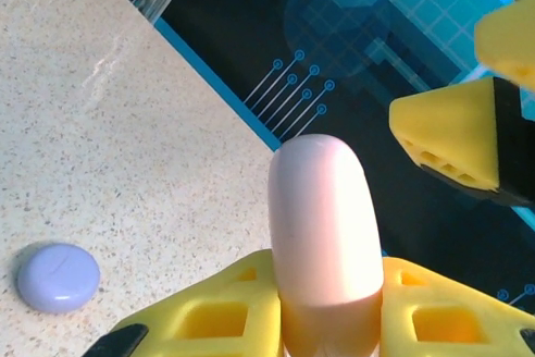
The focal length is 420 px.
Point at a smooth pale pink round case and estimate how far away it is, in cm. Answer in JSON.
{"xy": [321, 247], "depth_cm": 7.1}
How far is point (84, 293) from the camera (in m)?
0.285
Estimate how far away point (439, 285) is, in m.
0.075
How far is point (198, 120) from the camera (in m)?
0.594
